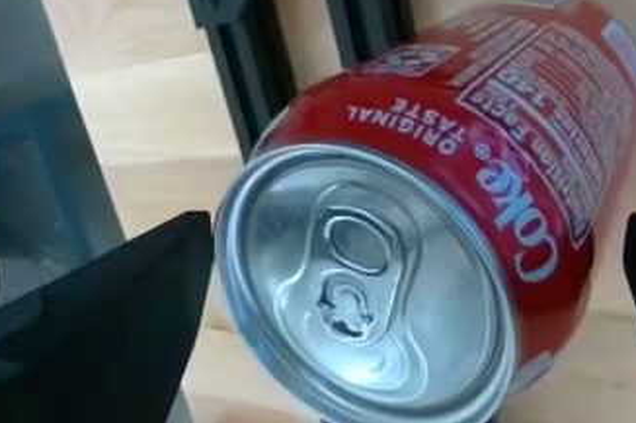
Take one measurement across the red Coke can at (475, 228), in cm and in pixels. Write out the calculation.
Actual span ≈ 5.5 cm
Opposite edges: (327, 80), (574, 327)
Span in pixels = √((574 - 327)² + (327 - 80)²) = 349 px
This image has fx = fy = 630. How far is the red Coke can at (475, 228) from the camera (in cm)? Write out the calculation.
Depth = focal length × actual span / span in pixels = 630 × 5.5 / 349 = 9.9 cm
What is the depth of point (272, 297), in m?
0.109
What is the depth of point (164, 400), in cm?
8.7
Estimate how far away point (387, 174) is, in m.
0.090
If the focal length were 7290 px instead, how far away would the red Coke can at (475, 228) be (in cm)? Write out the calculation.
Depth = focal length × actual span / span in pixels = 7290 × 5.5 / 349 = 114.9 cm
